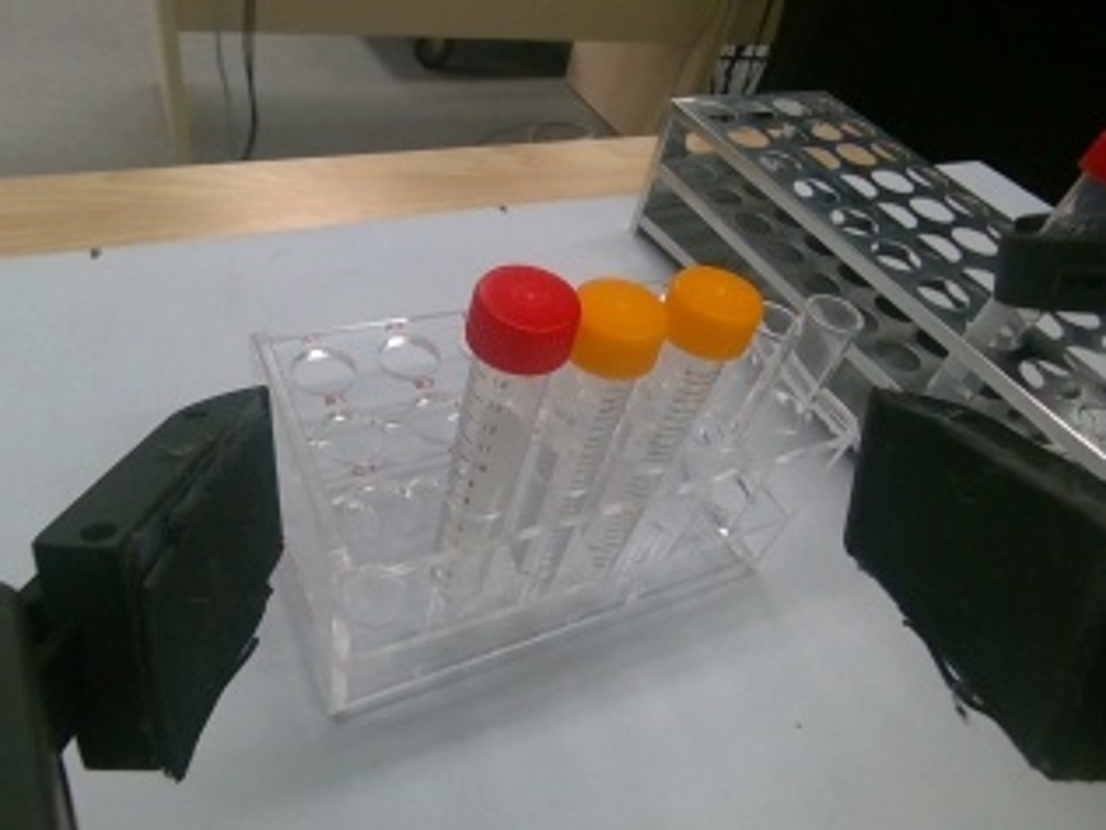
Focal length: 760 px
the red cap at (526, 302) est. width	0.8 inches.
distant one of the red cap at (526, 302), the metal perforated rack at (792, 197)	The metal perforated rack.
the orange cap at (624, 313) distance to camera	6.0 inches.
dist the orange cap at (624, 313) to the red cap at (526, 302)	0.9 inches.
